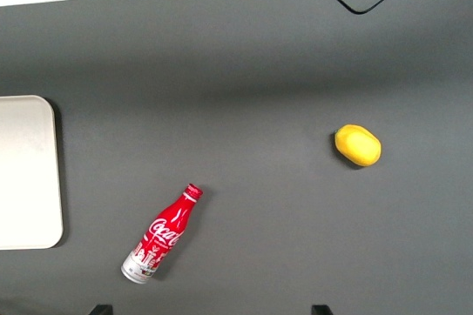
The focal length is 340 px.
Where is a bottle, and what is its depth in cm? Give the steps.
Pixel: (166, 230)
Edge pixels: (130, 279), (196, 187)
Apparent size = sqrt((196 - 130)^2 + (279 - 187)^2) = 113 px
Real size ≈ 19.1 cm
Depth = focal length * real size / apparent size = 340 * 19.1 / 113 = 57.5 cm
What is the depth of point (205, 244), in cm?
59.6
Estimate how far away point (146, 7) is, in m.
0.560
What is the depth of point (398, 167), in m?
0.580
